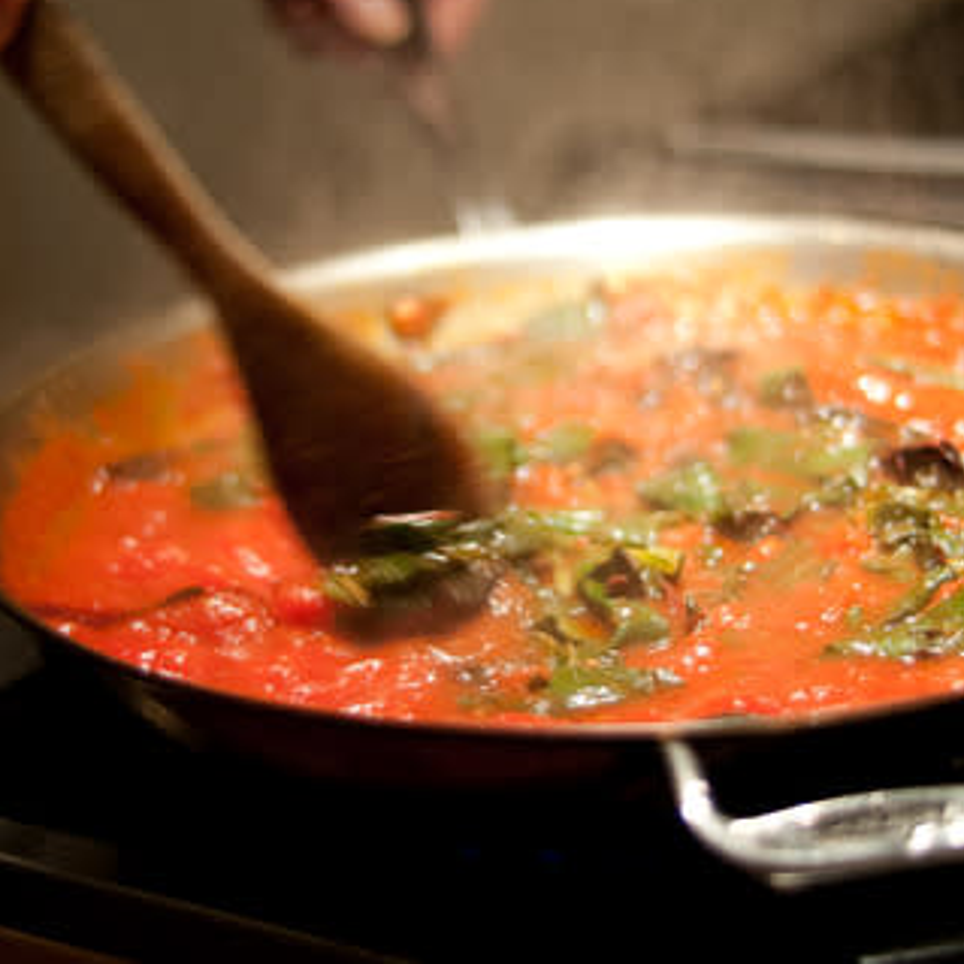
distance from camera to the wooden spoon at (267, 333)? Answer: 66.0 cm.
